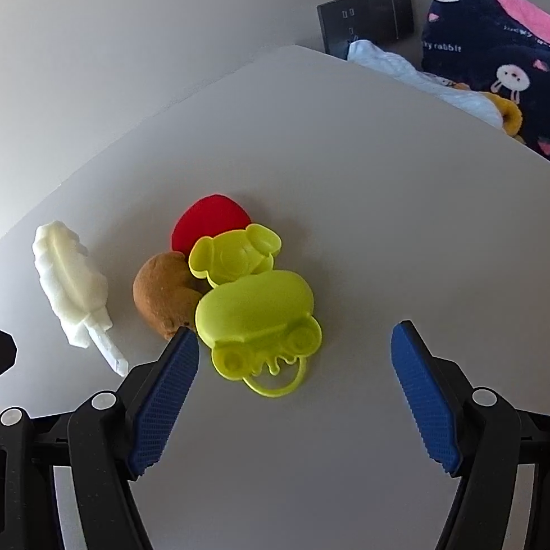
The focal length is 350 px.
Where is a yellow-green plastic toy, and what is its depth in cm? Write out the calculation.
Position in the image: (253, 322)
Edges: (211, 356), (312, 316)
Span in the image = sqrt((312 - 211)^2 + (356 - 316)^2) = 109 px
Real span: about 4.9 cm
Depth = focal length * real span / span in the image = 350 * 4.9 / 109 = 15.7 cm
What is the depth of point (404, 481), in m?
0.115
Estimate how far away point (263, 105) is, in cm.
29.0
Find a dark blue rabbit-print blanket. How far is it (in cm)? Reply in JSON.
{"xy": [474, 44], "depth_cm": 34.2}
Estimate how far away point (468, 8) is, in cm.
33.5
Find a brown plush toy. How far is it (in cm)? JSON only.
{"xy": [168, 292], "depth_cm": 16.3}
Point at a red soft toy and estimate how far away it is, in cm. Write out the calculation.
Position in the image: (212, 216)
Edges: (171, 239), (238, 205)
Span in the image = sqrt((238 - 171)^2 + (239 - 205)^2) = 75 px
Real span: about 4.3 cm
Depth = focal length * real span / span in the image = 350 * 4.3 / 75 = 20.1 cm
